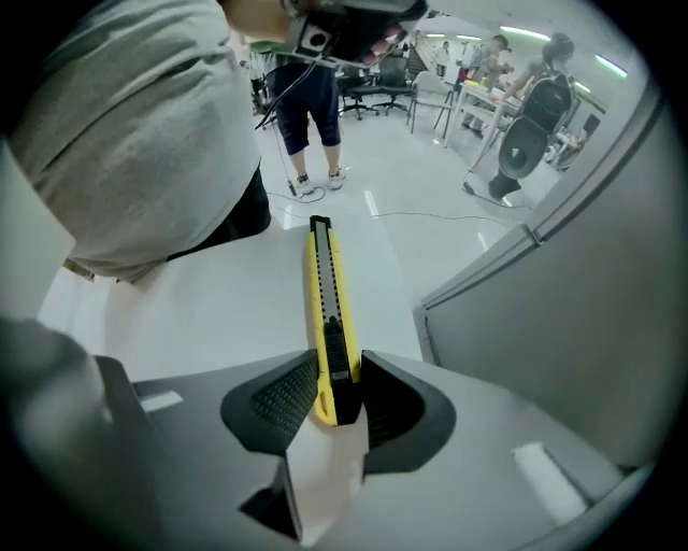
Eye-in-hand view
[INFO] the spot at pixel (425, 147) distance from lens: 1.48 m.
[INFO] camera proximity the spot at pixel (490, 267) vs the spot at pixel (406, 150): The spot at pixel (490, 267).
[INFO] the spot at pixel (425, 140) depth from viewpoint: 1.55 m.
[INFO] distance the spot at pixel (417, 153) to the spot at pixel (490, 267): 1.72 m.
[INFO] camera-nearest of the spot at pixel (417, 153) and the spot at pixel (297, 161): The spot at pixel (297, 161).
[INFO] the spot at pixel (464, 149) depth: 1.50 m.
